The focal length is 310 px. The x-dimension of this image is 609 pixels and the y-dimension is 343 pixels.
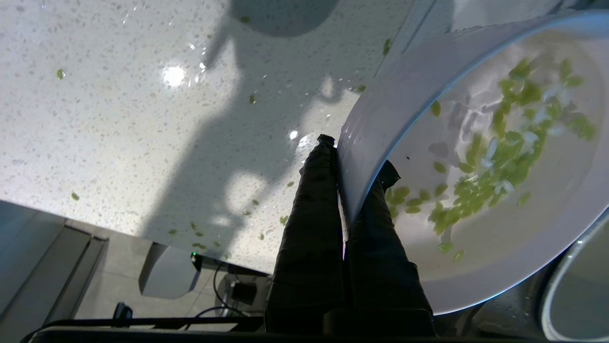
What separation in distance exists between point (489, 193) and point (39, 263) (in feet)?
4.283

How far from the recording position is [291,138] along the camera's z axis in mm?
320

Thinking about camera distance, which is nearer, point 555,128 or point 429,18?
point 555,128

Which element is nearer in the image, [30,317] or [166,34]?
[166,34]

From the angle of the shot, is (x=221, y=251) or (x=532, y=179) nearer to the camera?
(x=532, y=179)

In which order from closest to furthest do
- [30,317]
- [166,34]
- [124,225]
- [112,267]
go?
[166,34], [124,225], [30,317], [112,267]

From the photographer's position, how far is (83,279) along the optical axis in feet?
3.621

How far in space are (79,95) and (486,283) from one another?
1.025 ft

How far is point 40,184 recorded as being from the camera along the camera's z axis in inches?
10.83

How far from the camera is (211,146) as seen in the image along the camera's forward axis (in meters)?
0.302

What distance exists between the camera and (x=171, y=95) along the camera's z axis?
270 millimetres

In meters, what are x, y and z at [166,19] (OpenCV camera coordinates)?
(-0.108, -0.123, 0.242)

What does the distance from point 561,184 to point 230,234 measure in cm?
30.3

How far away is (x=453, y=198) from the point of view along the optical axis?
0.501 ft

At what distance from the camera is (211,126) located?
0.293 meters

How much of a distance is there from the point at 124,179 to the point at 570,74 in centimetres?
32.8

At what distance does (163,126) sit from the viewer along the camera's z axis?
281 millimetres

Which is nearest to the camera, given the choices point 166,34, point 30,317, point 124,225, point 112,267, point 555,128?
point 555,128

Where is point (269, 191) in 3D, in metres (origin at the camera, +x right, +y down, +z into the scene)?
(-0.039, 0.017, 0.344)

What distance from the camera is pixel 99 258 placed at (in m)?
1.183

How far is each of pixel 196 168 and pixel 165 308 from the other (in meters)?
1.530

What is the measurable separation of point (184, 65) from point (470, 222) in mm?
243

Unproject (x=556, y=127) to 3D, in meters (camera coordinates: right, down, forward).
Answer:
(0.111, -0.021, 0.136)
